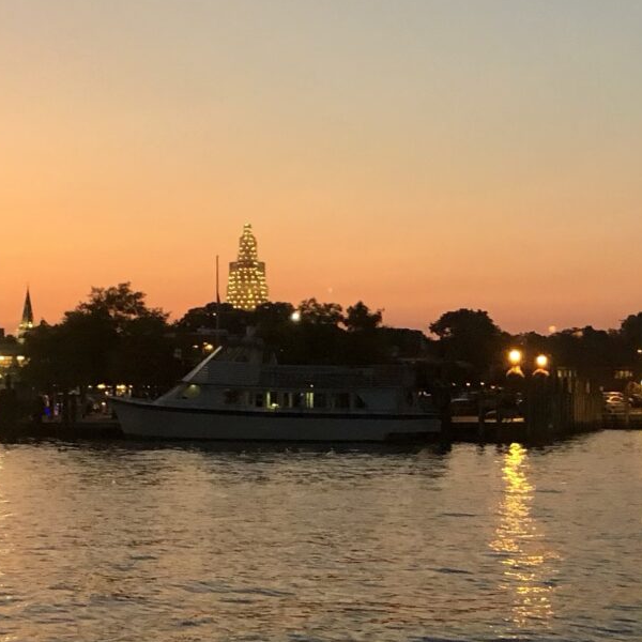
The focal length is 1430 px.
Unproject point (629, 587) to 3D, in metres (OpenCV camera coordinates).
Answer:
(6.03, 5.22, 28.51)

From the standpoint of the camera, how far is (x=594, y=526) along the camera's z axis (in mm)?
40065

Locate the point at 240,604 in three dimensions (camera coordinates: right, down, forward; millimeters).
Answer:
(-1487, 5204, 26405)

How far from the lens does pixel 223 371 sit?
256ft

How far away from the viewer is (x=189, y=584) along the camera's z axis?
28787mm

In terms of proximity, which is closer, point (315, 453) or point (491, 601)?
point (491, 601)

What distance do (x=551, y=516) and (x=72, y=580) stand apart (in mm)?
18257

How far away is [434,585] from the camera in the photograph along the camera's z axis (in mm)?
28937

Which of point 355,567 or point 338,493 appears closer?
point 355,567

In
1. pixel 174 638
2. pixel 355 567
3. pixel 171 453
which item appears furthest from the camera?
pixel 171 453

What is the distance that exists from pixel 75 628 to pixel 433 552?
12.7 meters

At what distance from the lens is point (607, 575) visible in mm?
30369

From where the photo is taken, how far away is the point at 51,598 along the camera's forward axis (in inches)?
1050

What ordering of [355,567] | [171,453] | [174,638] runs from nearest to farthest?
[174,638] < [355,567] < [171,453]

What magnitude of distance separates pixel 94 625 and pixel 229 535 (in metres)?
13.4

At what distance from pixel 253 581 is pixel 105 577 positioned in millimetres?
3093

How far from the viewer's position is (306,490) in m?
51.4

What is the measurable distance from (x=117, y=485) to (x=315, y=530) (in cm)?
1563

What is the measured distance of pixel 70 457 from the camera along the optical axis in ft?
225

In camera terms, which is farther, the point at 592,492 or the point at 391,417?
the point at 391,417

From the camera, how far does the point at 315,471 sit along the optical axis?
6085cm

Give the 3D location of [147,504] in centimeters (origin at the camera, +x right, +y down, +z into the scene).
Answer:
(-550, 582, 4529)

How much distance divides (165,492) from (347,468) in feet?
49.5
